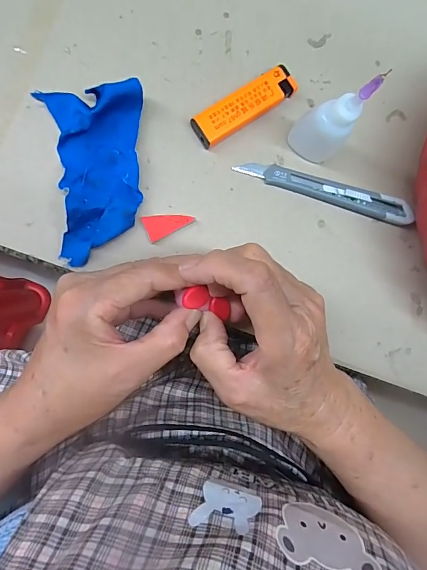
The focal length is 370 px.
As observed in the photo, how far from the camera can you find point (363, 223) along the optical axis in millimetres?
287

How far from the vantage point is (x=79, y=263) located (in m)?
0.244

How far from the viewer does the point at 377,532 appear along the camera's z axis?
0.683ft

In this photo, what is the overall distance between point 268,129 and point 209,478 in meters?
0.240

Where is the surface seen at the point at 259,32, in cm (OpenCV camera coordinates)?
(3.4, -18.8, 27.0)

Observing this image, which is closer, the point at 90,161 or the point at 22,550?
the point at 22,550

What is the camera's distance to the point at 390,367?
28.7 cm

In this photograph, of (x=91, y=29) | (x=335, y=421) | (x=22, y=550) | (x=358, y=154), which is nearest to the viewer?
(x=22, y=550)

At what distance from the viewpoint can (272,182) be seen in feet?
0.883

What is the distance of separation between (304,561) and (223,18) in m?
0.341

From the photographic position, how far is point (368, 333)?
283 millimetres

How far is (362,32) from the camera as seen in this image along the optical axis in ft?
0.934

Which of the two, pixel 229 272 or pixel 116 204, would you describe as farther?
pixel 116 204

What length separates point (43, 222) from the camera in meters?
0.245

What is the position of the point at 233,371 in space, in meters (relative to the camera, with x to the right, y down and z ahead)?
(0.011, 0.048, 0.205)

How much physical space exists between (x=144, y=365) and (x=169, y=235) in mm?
98

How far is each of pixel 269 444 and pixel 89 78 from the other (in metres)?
0.308

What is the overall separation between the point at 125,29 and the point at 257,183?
14.2 cm

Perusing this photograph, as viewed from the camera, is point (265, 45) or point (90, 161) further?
point (265, 45)

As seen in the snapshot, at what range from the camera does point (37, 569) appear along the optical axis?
0.160 metres

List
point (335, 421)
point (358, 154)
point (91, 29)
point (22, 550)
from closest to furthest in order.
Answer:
point (22, 550) → point (335, 421) → point (91, 29) → point (358, 154)

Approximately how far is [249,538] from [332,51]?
0.328 meters

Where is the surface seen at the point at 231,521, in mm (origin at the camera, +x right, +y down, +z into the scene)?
(9, 118, 183)
